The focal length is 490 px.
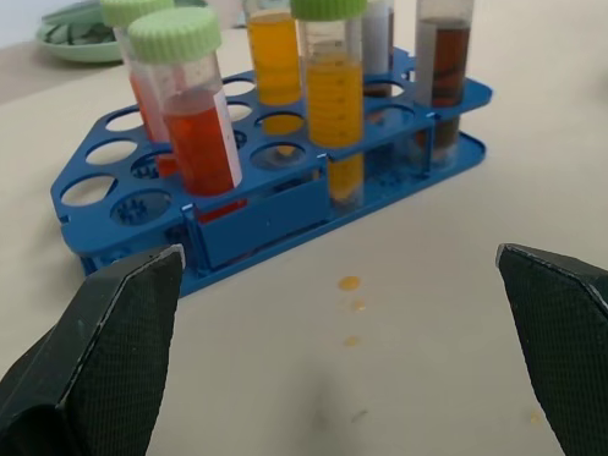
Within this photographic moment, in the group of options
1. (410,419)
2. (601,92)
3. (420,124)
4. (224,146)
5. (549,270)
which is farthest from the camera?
(601,92)

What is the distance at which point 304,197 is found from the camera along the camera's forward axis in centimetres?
24.7

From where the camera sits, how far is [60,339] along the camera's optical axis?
2.53 inches

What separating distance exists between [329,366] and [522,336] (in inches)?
4.27

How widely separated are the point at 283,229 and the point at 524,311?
165mm

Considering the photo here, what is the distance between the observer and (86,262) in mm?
222

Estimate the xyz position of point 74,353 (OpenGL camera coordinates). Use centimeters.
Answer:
(-3.0, -1.6, -6.2)

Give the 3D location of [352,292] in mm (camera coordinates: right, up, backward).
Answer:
(22, -30, -224)

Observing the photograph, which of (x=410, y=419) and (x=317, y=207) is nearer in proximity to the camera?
(x=410, y=419)

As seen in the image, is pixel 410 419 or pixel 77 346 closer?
pixel 77 346

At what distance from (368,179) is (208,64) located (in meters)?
0.126

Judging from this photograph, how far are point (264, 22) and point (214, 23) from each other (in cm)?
8.4

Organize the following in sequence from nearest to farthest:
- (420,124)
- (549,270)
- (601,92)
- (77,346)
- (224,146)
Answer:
1. (77,346)
2. (549,270)
3. (224,146)
4. (420,124)
5. (601,92)

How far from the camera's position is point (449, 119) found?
0.859 ft

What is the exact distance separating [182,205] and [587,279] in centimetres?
17.5

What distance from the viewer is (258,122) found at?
273 millimetres

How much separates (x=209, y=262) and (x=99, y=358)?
0.561ft

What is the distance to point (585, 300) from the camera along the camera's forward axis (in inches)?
2.90

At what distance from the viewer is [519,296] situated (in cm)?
9.5

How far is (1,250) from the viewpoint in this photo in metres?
0.269

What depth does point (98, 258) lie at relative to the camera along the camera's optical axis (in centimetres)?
21.5

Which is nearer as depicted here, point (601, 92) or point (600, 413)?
point (600, 413)

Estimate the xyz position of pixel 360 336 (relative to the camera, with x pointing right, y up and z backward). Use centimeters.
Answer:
(2.3, -4.5, -20.3)
